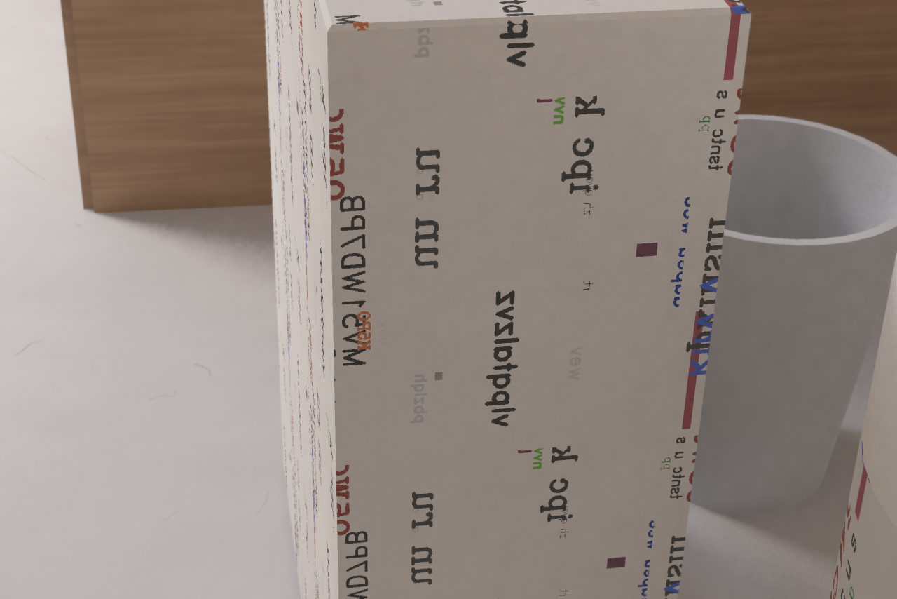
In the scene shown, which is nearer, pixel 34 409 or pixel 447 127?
pixel 447 127

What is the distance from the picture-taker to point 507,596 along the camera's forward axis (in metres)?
0.285

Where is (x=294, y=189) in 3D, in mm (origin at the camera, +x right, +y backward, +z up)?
(-31, -320, 22)

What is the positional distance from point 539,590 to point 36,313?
0.292 meters

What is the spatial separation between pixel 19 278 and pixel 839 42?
31.1cm

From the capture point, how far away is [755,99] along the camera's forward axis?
60.4cm

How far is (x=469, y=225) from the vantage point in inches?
9.61

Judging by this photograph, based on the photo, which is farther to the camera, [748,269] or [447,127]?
[748,269]

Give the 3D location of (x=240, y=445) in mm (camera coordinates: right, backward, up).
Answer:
(-61, -468, -43)

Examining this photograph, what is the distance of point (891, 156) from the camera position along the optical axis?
0.432 metres

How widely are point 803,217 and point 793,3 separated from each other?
0.156 m

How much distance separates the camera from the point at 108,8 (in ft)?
1.804

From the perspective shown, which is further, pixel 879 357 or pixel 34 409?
pixel 34 409

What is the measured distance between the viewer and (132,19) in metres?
0.553

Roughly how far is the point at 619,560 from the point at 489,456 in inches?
1.40

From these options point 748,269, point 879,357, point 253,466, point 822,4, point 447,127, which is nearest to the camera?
point 879,357

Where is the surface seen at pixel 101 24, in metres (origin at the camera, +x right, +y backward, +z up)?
(-0.121, -0.552, 0.096)

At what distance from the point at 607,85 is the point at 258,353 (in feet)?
0.959

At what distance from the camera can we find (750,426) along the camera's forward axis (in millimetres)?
426

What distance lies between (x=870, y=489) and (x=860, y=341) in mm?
214

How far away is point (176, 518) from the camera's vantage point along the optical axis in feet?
1.441

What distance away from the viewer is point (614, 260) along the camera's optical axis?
25.2cm

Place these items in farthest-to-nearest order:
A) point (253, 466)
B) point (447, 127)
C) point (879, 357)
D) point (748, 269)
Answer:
point (253, 466) > point (748, 269) > point (447, 127) > point (879, 357)
